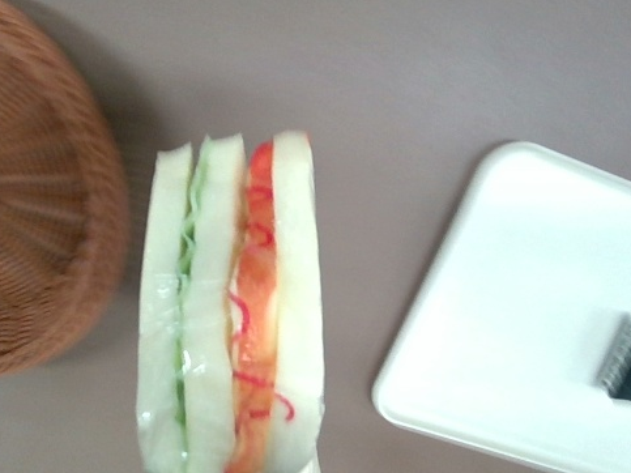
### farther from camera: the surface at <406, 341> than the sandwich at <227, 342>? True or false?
True.

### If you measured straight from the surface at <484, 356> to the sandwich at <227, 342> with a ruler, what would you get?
Roughly 37.7 cm.

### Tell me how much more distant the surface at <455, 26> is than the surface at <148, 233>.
Roughly 23.1 cm.

